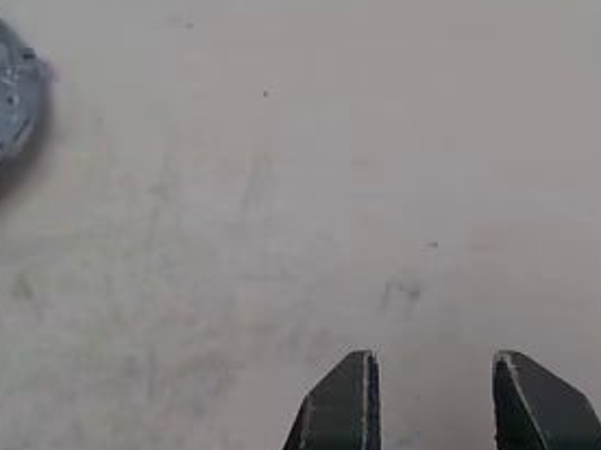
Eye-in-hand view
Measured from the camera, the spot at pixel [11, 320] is 16 centimeters away.
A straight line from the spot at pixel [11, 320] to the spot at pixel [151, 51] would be 8 centimeters long.
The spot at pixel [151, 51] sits 21 centimeters from the camera.
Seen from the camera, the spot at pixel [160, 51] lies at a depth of 21 centimeters.
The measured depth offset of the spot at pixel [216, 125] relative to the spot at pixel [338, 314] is 3 centimeters.
